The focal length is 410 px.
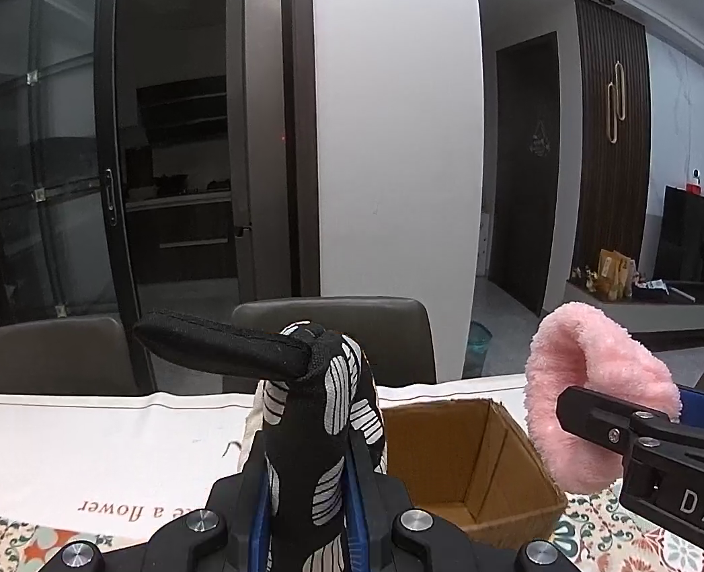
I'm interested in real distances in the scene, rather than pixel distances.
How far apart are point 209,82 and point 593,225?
307.8 cm

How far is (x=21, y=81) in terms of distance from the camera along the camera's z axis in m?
1.109

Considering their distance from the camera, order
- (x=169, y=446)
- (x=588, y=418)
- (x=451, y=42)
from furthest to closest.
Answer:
(x=451, y=42) → (x=169, y=446) → (x=588, y=418)

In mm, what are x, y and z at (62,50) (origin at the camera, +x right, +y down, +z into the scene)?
(-1059, -962, 1111)

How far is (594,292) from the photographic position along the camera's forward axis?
2.222m

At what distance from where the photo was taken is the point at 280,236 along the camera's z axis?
155.5cm

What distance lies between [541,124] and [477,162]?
5.907ft

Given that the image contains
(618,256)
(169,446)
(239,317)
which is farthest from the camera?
(618,256)

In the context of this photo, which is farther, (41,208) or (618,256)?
(618,256)

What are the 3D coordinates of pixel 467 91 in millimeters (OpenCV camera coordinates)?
(418, -693, 1312)

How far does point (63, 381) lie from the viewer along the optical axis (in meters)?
0.611

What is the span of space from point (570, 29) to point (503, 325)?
2113mm

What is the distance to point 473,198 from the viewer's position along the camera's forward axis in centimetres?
143.9

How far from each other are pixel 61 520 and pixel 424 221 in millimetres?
1349

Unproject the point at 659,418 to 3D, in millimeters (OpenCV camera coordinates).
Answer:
(99, 37, 100)

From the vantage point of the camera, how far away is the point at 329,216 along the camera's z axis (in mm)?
1390

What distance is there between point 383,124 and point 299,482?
1.371m

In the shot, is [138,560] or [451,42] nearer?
[138,560]

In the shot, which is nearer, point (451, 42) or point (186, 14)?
point (451, 42)

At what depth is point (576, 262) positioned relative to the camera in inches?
95.74

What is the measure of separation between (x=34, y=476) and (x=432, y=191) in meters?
1.371

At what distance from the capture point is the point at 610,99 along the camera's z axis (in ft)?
6.708

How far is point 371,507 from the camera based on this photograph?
0.078 meters
